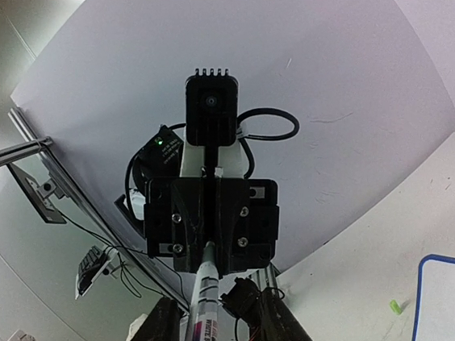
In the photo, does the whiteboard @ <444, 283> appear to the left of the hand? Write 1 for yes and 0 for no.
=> 0
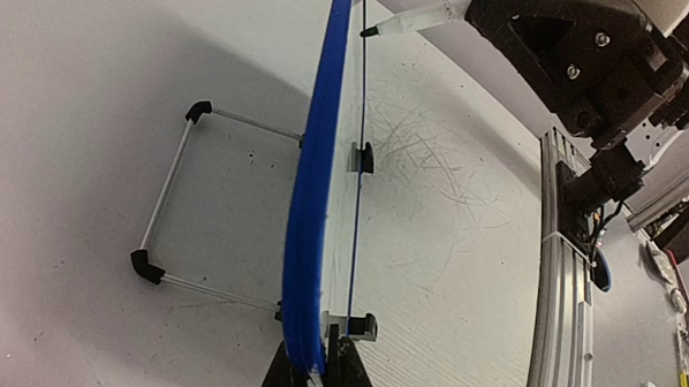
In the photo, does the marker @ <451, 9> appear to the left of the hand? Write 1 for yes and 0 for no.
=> 0
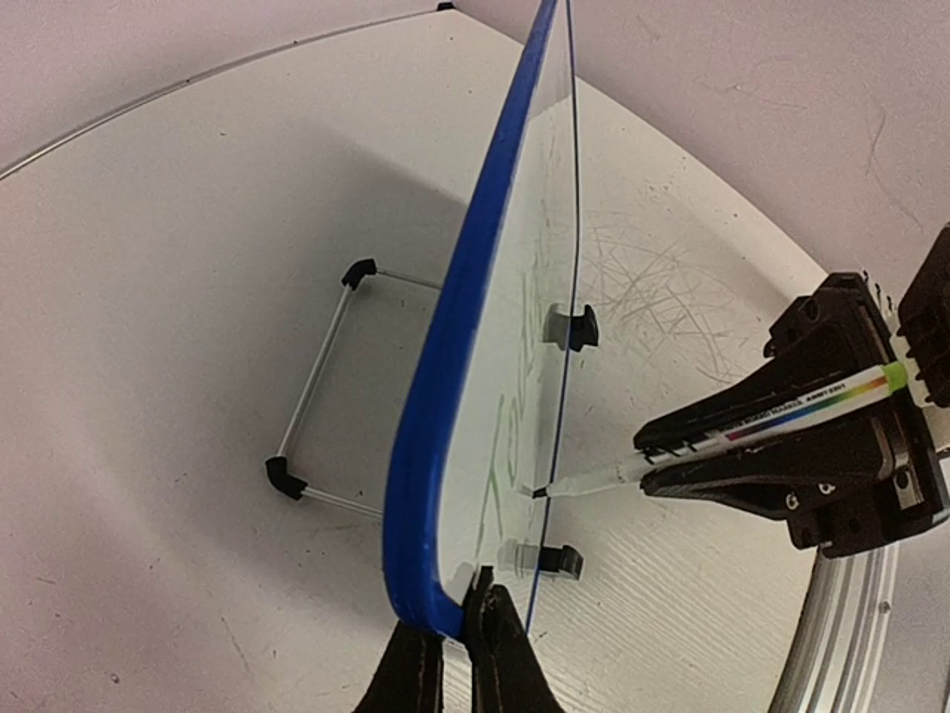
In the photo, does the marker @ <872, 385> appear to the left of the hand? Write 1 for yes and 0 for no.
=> 0
